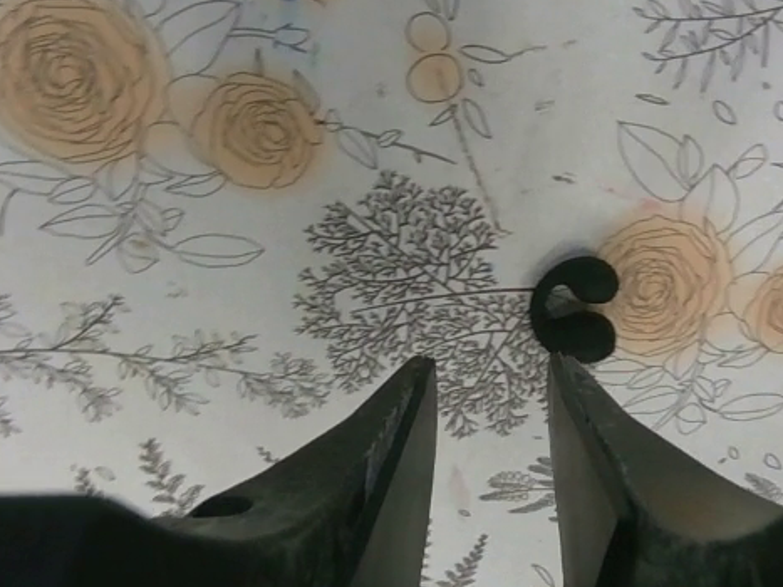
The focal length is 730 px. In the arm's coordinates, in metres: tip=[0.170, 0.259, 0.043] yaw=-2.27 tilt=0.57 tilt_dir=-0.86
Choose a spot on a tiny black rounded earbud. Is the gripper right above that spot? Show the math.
Tiny black rounded earbud: at (574, 334)
Spot straight below the gripper: (476, 308)
Error right in the picture ~ 0.024 m
Error up in the picture ~ -0.006 m
Picture right, in the arm's axes = (cos(yaw), sin(yaw)) = (cos(-2.27), sin(-2.27)) = (-0.644, -0.765)
Picture up, in the arm's axes = (-sin(yaw), cos(yaw)) = (0.765, -0.644)
Move = error right * picture right + error up * picture up = 0.024 * (-0.644, -0.765) + (-0.006) * (0.765, -0.644) = (-0.020, -0.014) m
Target = tip + move = (0.170, 0.259) + (-0.020, -0.014) = (0.150, 0.245) m
Length of the move = sqrt((-0.020)**2 + (-0.014)**2) = 0.024 m
Lined up (within 0.02 m)? 0.024 >= 0.02, so no
